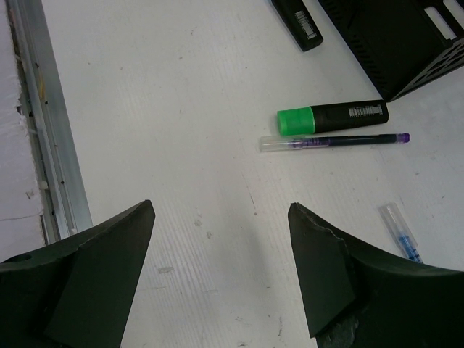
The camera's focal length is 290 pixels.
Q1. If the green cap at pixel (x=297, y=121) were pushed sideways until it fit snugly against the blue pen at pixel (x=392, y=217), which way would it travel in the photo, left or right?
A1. right

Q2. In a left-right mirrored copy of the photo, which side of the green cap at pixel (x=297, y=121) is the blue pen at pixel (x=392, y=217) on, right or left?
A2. left

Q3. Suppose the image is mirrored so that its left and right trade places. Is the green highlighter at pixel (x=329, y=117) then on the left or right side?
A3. left

